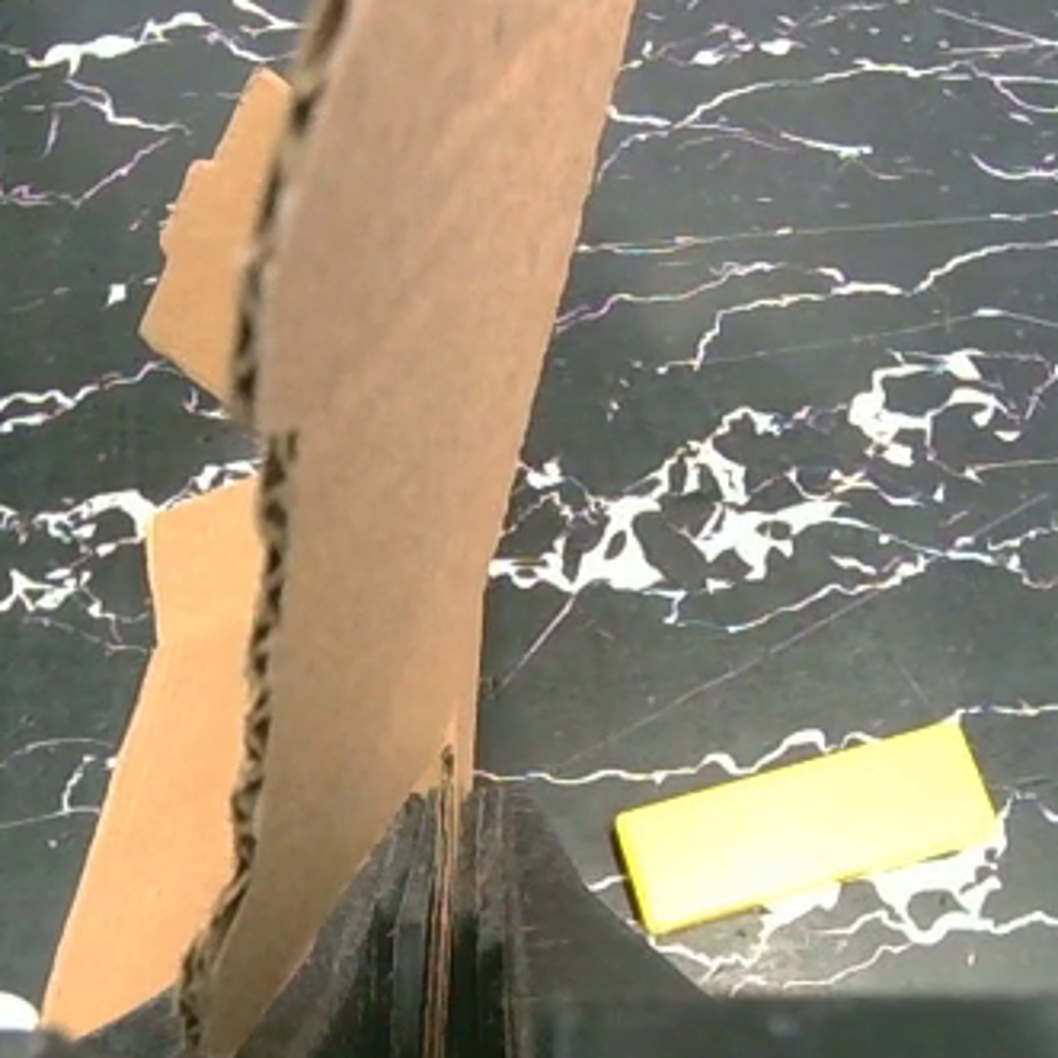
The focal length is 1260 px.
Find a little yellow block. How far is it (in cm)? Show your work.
Location: (883, 807)
Opposite edges: (630, 876), (978, 778)
Span in pixels = sqrt((978 - 630)^2 + (876 - 778)^2) = 362 px
Real span ≈ 8.7 cm
Depth = focal length * real span / span in pixels = 1260 * 8.7 / 362 = 30.3 cm
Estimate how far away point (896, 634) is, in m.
0.329
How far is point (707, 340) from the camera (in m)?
0.360
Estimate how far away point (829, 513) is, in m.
0.341
